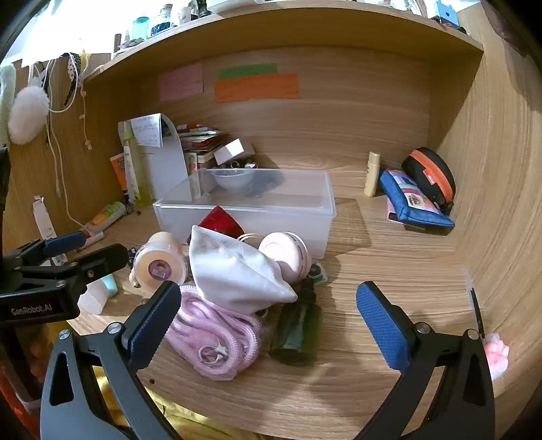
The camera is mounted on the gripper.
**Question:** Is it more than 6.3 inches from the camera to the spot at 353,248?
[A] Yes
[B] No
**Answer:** [A] Yes

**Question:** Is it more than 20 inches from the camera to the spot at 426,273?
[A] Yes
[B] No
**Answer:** [B] No

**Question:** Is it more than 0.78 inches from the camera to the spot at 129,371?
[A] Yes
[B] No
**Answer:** [A] Yes

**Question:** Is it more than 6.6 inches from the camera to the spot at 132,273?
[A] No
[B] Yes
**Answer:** [B] Yes

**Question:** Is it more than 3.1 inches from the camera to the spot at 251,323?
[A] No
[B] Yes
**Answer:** [B] Yes

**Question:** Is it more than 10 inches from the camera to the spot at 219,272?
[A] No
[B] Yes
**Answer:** [A] No

